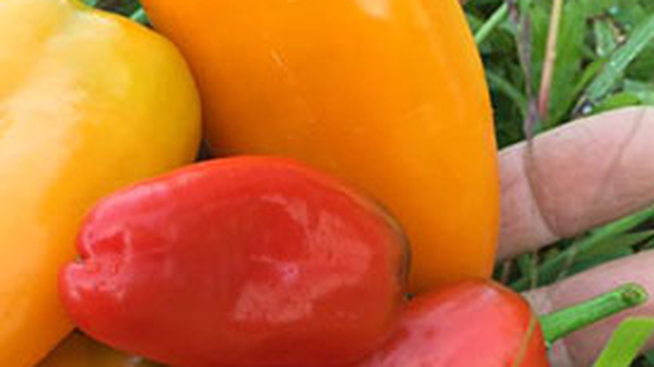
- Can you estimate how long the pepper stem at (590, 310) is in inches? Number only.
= 0.8
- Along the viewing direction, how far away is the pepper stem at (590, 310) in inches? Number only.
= 13.7
